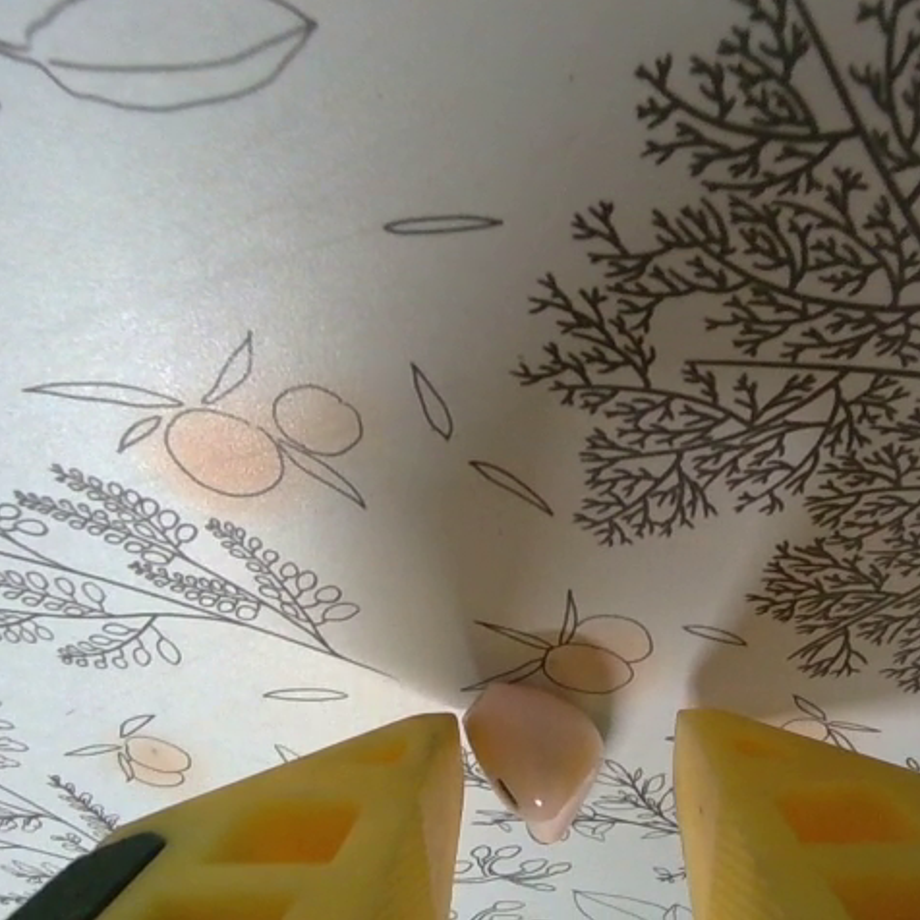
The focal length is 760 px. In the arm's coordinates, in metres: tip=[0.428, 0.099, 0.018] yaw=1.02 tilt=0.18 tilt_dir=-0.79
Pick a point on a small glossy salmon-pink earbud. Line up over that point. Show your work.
Small glossy salmon-pink earbud: at (538, 748)
Spot straight below the gripper: (568, 745)
Offset right in the image ≈ -0.004 m
Offset up in the image ≈ 0.002 m
Image right, in the arm's axes = (cos(yaw), sin(yaw)) = (cos(1.02), sin(1.02)) = (0.523, 0.852)
Image up, in the arm's axes = (-sin(yaw), cos(yaw)) = (-0.852, 0.523)
Move = offset right × image right + offset up × image up = -0.004 × (0.523, 0.852) + 0.002 × (-0.852, 0.523) = (-0.004, -0.002) m
Target = tip + move = (0.428, 0.099) + (-0.004, -0.002) = (0.424, 0.097) m
Length of the move = √((-0.004)² + (-0.002)²) = 0.004 m
Already lined up (within 0.02 m)? 0.004 < 0.02, so yes
